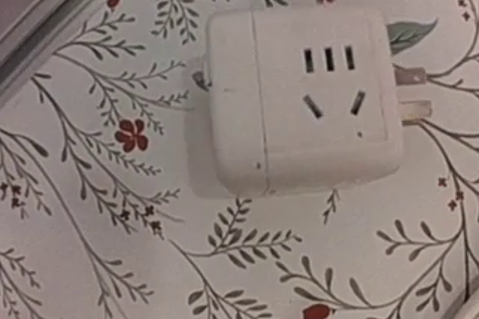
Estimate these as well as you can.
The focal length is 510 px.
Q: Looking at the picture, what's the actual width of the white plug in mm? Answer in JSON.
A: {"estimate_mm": 55}
